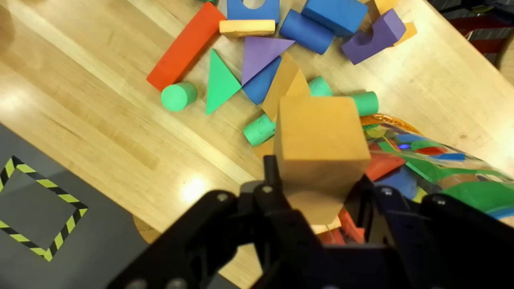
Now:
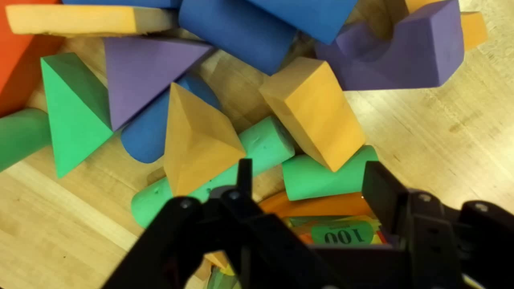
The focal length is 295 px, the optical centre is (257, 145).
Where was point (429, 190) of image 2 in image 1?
[403, 117]
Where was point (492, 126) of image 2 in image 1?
[429, 79]
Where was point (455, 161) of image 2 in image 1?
[414, 100]
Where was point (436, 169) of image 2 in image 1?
[405, 105]
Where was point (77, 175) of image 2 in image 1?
[204, 122]
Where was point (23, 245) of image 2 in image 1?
[157, 176]
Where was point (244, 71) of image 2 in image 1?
[305, 55]
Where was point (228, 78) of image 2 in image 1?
[297, 59]
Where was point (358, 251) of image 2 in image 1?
on the gripper
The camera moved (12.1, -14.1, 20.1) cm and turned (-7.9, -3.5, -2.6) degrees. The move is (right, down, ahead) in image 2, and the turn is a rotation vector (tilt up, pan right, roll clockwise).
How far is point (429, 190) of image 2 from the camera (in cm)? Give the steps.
Match in image 1: (403, 117)
Lens distortion: small
Without the rotation = (403, 117) rotated by (7.9, 3.5, 2.6) degrees = (432, 81)
Disparity in y = 81 - 190 = -109 px
Pixels from centre = 81 - 145 = -64 px
Depth = (focal length · move down - pixels from centre · move ahead) / disparity = (295 · (-14.1) - (-64) · 20.1) / (-109) = (-4159.5 - (-1286.4)) / (-109) = -2873.1 / (-109) = 26.4 cm
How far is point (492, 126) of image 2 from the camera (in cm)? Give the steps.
Match in image 1: (429, 79)
Lens distortion: small
Without the rotation = (429, 79) rotated by (7.9, 3.5, 2.6) degrees = (466, 40)
Disparity in y = 40 - 126 = -86 px
Pixels from centre = 40 - 145 = -105 px
Depth = (focal length · move down - pixels from centre · move ahead) / disparity = (295 · (-14.1) - (-105) · 20.1) / (-86) = (-4159.5 - (-2110.5)) / (-86) = -2049 / (-86) = 23.8 cm
